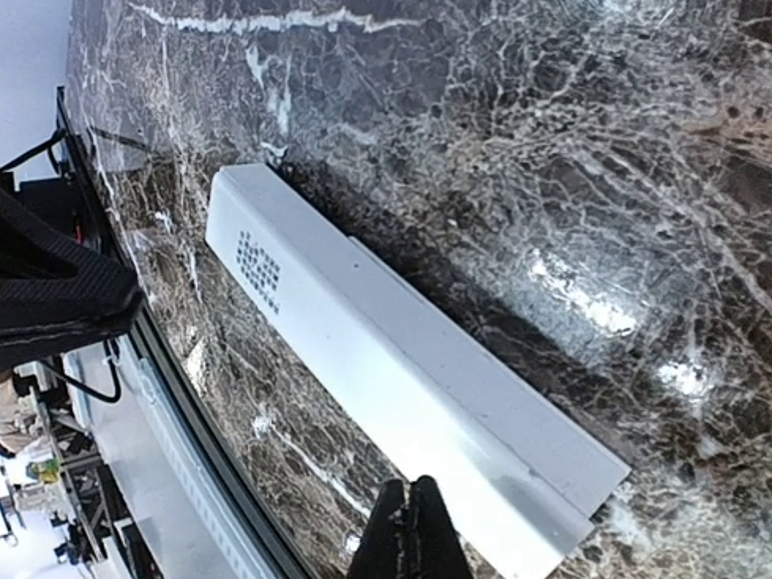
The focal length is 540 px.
| the white block measured width (inches) | 1.4 |
| distance camera to the white block (inches) | 3.8 |
